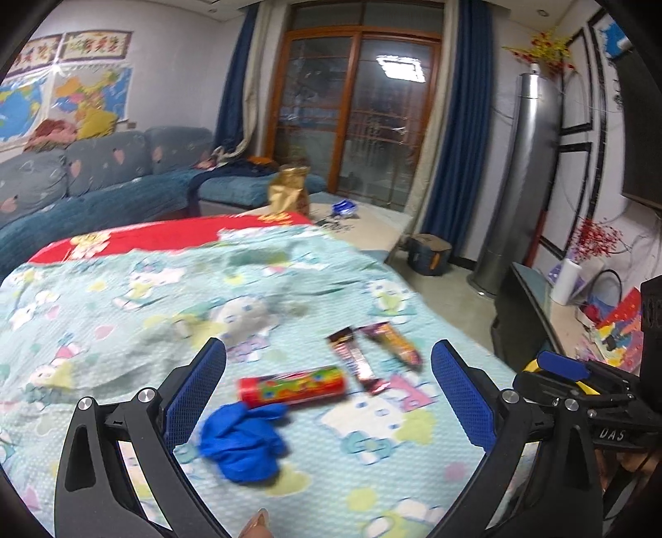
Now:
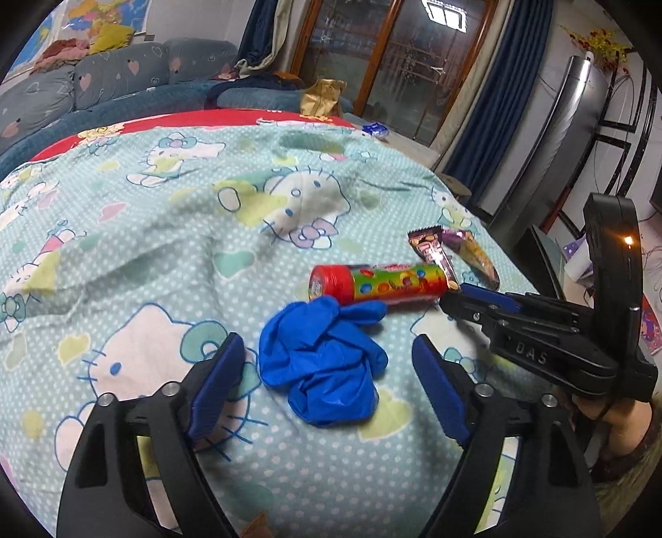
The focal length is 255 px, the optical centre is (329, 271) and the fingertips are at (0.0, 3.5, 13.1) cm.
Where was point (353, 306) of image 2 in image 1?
[258, 408]
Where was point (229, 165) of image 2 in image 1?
[186, 292]
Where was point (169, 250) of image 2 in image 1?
[143, 370]
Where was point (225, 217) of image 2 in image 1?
[181, 343]
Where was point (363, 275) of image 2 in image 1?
[268, 386]
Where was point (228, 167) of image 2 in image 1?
[185, 295]
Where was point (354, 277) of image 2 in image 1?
[260, 388]
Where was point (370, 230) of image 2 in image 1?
[298, 337]
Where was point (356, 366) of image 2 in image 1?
[254, 448]
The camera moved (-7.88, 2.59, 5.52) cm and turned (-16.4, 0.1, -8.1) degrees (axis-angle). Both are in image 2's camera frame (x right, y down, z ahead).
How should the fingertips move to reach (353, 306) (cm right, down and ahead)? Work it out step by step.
Match in image 1: (258, 408)
Lens distortion: too large to triangulate
Estimated depth ≈ 13.7 cm
Right of the camera = (x − centre x) × depth / focal length = (353 − 329) × 13.7 / 255 = 1.3 cm
Down from the camera = (y − centre y) × depth / focal length = (306 − 271) × 13.7 / 255 = 1.9 cm
Offset = (right, down, depth) − fingertips = (1.3, 1.9, 13.7) − (0.0, 3.5, 13.1) = (1.3, -1.6, 0.6) cm
Between the fingers? maybe
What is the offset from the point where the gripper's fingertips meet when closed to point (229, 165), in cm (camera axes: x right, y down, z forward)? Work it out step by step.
Match in image 1: (186, 292)
Lens distortion: too large to triangulate
Estimated depth ≈ 22.5 cm
Right of the camera ≈ -10.1 cm
Down from the camera ≈ -10.7 cm
Offset = (right, down, depth) − fingertips = (-10.1, -10.7, 22.5) − (0.0, 3.5, 13.1) = (-10.1, -14.2, 9.4) cm
Between the fingers? no
